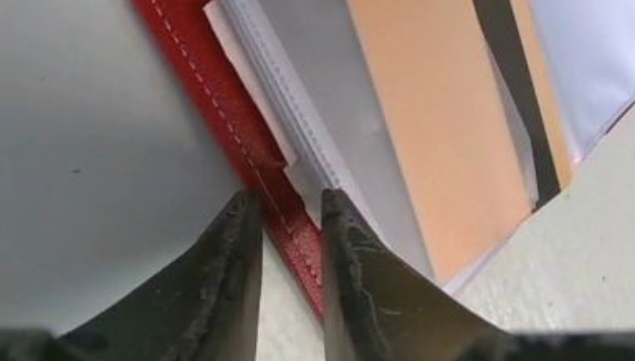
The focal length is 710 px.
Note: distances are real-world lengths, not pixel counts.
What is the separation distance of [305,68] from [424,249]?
0.169 ft

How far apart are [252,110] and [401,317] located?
0.074m

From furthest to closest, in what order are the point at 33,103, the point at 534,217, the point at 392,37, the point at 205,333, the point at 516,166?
the point at 534,217 > the point at 516,166 > the point at 392,37 > the point at 33,103 > the point at 205,333

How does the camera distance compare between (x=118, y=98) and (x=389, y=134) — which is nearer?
(x=118, y=98)

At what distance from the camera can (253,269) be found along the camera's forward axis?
12.5 centimetres

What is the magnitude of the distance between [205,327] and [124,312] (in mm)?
12

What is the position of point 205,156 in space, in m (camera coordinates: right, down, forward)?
(-0.023, -0.005, 0.147)

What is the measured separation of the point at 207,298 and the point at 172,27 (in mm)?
67

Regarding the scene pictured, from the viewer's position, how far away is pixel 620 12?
19.7 centimetres

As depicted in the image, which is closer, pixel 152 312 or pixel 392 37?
pixel 152 312

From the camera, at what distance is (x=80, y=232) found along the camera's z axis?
13.5 cm

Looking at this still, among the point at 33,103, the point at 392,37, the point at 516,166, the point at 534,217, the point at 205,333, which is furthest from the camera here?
the point at 534,217

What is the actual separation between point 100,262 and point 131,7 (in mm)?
50

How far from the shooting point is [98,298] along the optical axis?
0.139 meters

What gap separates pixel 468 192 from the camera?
17.2 cm

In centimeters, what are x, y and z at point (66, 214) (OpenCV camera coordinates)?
(-4.7, 0.6, 13.3)

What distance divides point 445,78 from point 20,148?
0.093m

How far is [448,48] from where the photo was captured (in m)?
0.164

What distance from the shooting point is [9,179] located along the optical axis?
12.7cm

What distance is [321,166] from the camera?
153 millimetres

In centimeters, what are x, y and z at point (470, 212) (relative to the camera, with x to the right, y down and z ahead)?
(3.7, 0.7, 17.3)

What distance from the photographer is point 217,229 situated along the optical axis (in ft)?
0.387
